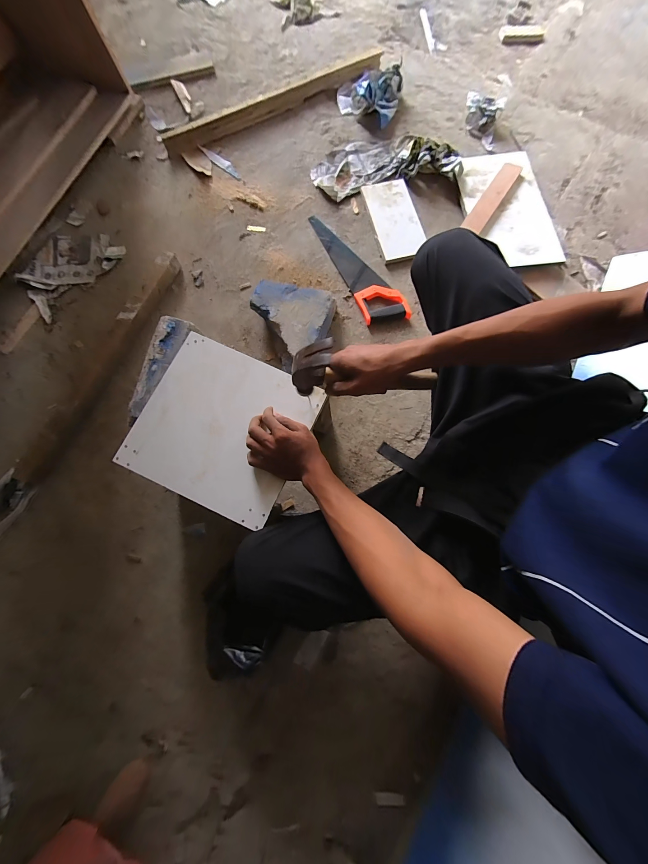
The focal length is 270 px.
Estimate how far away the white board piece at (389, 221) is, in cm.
81.5
